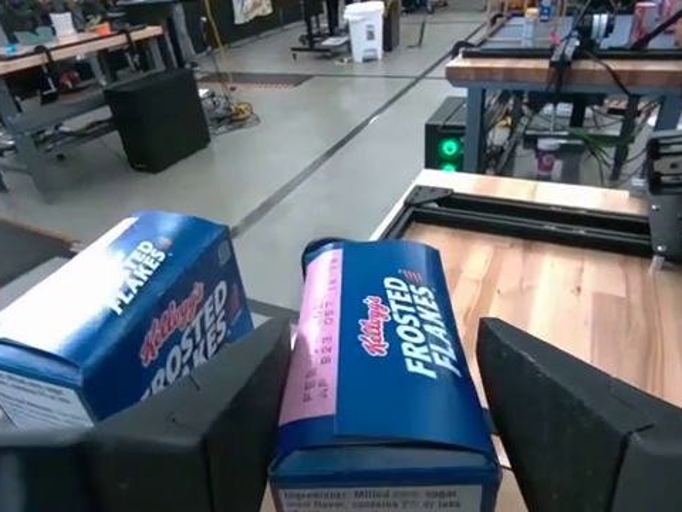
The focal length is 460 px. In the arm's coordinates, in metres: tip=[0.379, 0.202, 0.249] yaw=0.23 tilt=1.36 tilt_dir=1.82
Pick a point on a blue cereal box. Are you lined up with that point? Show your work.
Blue cereal box: pixel (132, 315)
Where the gripper would land if lowered straight down: (390, 340)
Error right in the picture: about -0.069 m
Error up in the picture: about 0.015 m
Picture right, in the arm's axes = (cos(yaw), sin(yaw)) = (cos(0.23), sin(0.23)) = (0.974, 0.228)
Picture up, in the arm's axes = (-sin(yaw), cos(yaw)) = (-0.228, 0.974)
Move = error right * picture right + error up * picture up = -0.069 * (0.974, 0.228) + 0.015 * (-0.228, 0.974) = (-0.071, -0.001) m
New position = tip + move = (0.379, 0.202) + (-0.071, -0.001) = (0.308, 0.201) m
Length of the move = sqrt((-0.071)^2 + (-0.001)^2) = 0.071 m
Lined up (within 0.02 m)? 0.071 >= 0.02, so no
